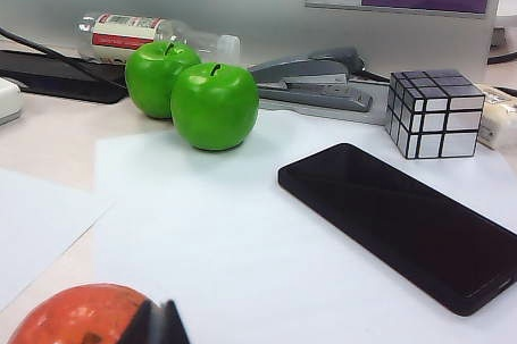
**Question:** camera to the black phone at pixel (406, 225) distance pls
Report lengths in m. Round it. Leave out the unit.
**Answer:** 0.35

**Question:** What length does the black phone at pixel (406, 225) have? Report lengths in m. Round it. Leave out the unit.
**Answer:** 0.17

